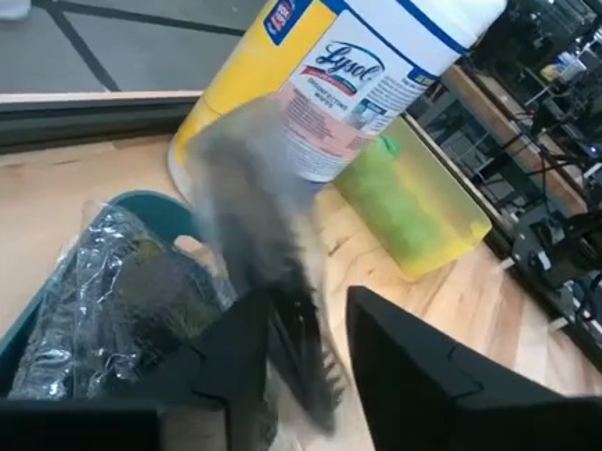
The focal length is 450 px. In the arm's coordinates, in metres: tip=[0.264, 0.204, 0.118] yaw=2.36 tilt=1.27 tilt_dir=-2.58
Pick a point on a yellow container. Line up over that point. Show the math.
Yellow container: pixel (425, 219)
Where the gripper would land: (299, 310)
Gap right in the image ≈ 0.222 m
Gap up in the image ≈ 0.253 m
Image right, in the arm's axes = (cos(yaw), sin(yaw)) = (cos(2.36), sin(2.36)) = (-0.710, 0.704)
Image up, in the arm's axes = (-sin(yaw), cos(yaw)) = (-0.704, -0.710)
Move = gap right × image right + gap up × image up = 0.222 × (-0.710, 0.704) + 0.253 × (-0.704, -0.710) = (-0.336, -0.023) m
New position = tip + move = (0.264, 0.204) + (-0.336, -0.023) = (-0.072, 0.181) m
Length of the move = √((-0.336)² + (-0.023)²) = 0.337 m
Already lined up (within 0.02 m)? 0.337 ≥ 0.02, so no
